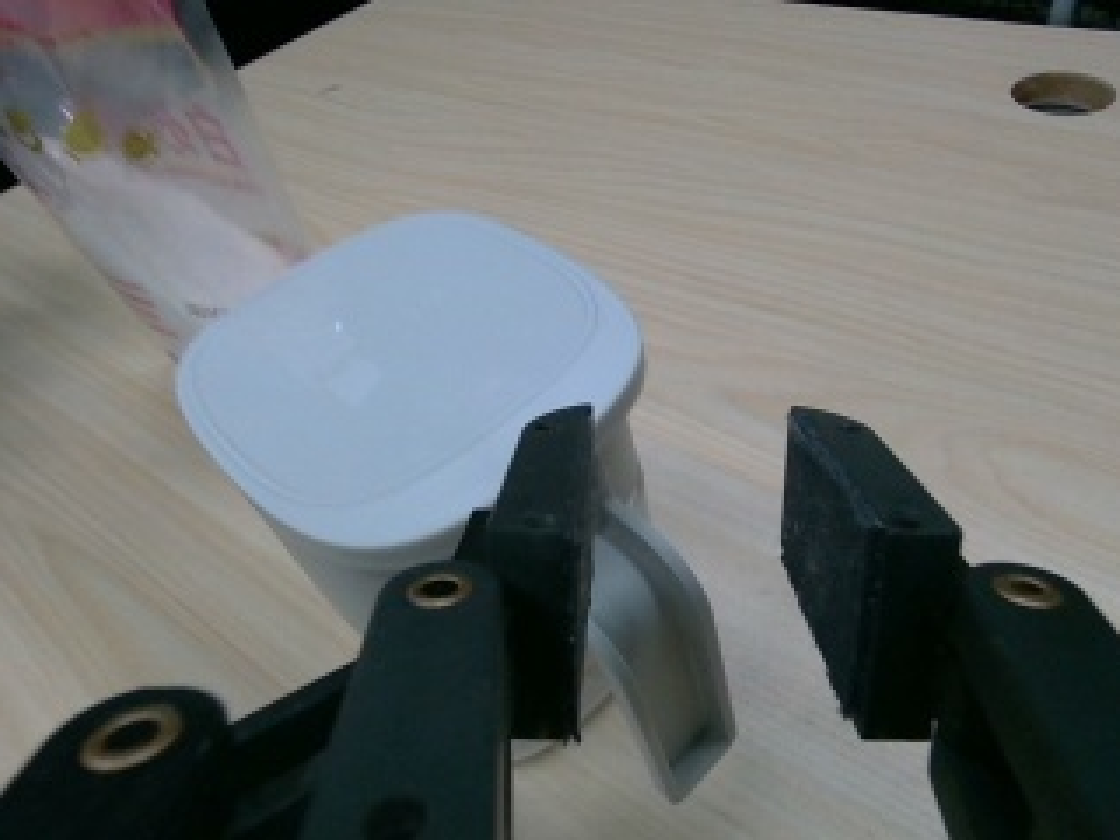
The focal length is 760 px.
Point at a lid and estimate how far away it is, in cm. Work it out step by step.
Location: (365, 383)
Endpoints: (240, 484), (575, 266)
Apparent size = sqrt((575 - 240)**2 + (484 - 266)**2) = 400 px
Real size ~ 7.4 cm
Depth = focal length * real size / apparent size = 760 * 7.4 / 400 = 14.1 cm
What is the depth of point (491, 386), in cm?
13.6
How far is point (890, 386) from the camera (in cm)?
27.4
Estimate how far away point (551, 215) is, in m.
0.38
